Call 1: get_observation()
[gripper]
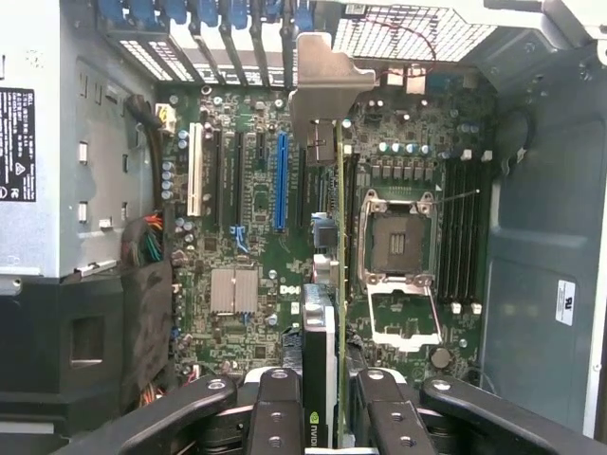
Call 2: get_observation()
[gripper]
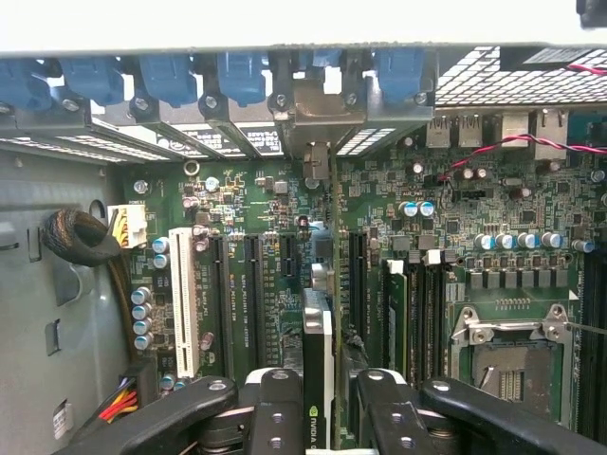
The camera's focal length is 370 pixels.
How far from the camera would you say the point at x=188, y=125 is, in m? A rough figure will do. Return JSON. {"value_m": 0.12}
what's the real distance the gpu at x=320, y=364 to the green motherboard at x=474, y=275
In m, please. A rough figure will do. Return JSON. {"value_m": 0.13}
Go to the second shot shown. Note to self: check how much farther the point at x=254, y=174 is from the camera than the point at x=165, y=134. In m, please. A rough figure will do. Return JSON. {"value_m": 0.09}
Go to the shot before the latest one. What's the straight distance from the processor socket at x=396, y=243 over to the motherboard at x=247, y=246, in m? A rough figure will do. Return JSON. {"value_m": 0.15}
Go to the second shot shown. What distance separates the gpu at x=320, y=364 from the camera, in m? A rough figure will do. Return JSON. {"value_m": 0.14}
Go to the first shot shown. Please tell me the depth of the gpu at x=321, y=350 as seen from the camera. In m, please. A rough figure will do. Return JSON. {"value_m": 0.12}
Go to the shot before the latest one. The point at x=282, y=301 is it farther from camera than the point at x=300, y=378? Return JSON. {"value": true}
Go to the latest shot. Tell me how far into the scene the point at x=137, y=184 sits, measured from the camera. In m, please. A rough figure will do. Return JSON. {"value_m": 0.22}
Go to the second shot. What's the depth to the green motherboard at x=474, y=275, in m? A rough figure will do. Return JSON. {"value_m": 0.22}
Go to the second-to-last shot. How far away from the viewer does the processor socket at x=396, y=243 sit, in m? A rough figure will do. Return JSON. {"value_m": 0.37}
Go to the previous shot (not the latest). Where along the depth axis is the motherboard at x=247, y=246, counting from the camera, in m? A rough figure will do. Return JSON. {"value_m": 0.36}
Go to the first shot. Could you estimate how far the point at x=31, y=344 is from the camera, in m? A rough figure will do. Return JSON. {"value_m": 0.22}
